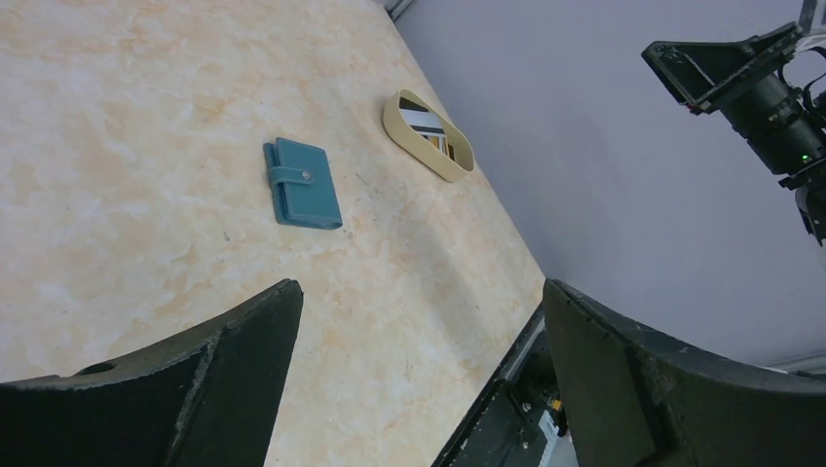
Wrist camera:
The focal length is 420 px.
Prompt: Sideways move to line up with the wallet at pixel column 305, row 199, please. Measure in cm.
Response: Left: 12.7 cm

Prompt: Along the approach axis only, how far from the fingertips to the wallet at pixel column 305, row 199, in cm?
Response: 24.6 cm

